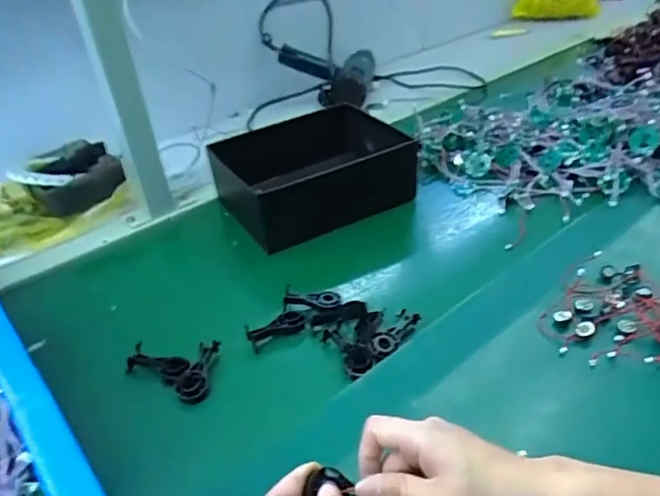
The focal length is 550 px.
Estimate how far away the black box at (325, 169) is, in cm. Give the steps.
Edge pixels: (222, 204), (415, 141)
True span ≈ 28.2 cm
Span in pixels = √((415 − 222)² + (204 − 141)²) = 203 px
Distance = focal length × true span ÷ span in pixels = 550 × 28.2 ÷ 203 = 76.4 cm
